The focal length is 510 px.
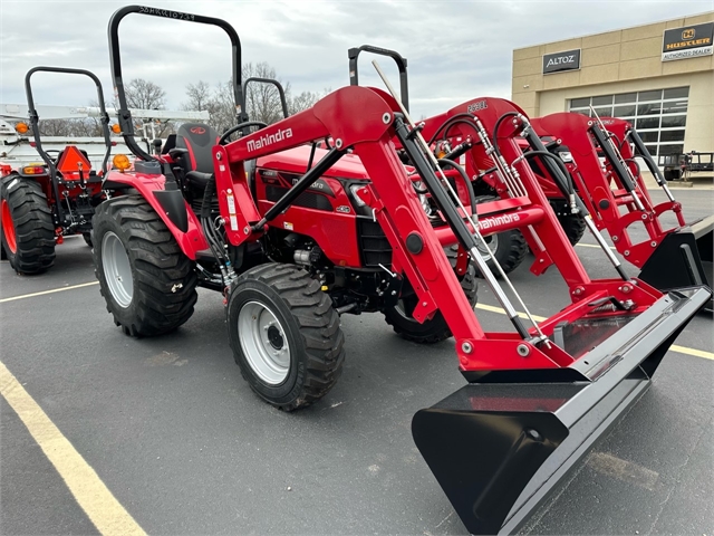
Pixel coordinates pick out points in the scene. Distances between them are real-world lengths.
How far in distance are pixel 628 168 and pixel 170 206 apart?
17.5ft

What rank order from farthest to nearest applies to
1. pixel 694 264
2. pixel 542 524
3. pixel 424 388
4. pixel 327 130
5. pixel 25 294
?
pixel 25 294 > pixel 694 264 > pixel 424 388 > pixel 327 130 > pixel 542 524

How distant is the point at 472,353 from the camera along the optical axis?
7.33 feet

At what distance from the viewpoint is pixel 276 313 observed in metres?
2.88

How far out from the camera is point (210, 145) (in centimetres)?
428

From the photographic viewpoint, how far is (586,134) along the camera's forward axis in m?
5.63

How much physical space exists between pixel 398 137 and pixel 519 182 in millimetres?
1287

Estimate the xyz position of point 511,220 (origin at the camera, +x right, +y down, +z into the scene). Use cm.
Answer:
(89, -27, 291)

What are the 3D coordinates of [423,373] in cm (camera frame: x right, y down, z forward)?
(47, 75, 360)

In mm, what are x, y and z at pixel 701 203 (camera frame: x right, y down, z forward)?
(9152, -1706, 13453)

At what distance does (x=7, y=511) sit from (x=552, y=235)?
319cm

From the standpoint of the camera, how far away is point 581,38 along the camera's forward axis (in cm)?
2477

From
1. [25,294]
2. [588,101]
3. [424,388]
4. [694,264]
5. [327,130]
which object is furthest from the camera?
[588,101]

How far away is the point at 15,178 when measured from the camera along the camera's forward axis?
6684 millimetres

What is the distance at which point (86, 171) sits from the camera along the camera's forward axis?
6902 mm

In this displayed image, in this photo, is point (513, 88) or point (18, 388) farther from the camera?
point (513, 88)

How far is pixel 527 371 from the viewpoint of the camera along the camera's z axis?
205 cm

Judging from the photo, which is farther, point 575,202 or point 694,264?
point 694,264

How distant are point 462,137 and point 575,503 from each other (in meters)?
2.90

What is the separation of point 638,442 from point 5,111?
8.87 meters

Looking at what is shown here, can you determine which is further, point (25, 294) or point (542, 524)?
point (25, 294)

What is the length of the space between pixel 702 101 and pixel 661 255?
2225 centimetres

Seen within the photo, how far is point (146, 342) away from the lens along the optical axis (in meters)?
4.23
